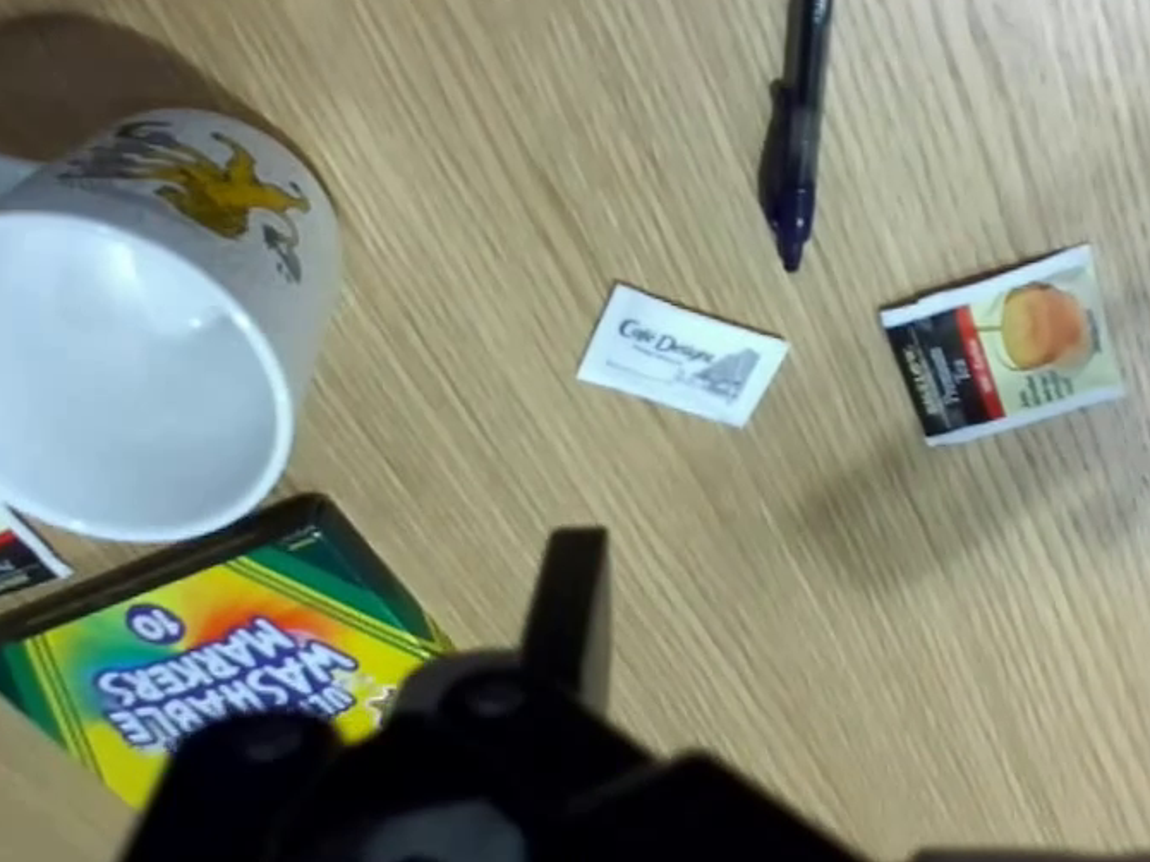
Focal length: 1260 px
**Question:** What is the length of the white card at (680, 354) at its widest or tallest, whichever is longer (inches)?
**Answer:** 2.3 inches

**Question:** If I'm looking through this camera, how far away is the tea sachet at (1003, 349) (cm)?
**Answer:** 39.2 centimetres

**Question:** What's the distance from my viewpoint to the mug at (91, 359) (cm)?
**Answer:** 35.7 centimetres

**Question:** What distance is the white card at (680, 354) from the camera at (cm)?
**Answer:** 39.8 centimetres

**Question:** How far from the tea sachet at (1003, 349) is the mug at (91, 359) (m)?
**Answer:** 0.269 metres

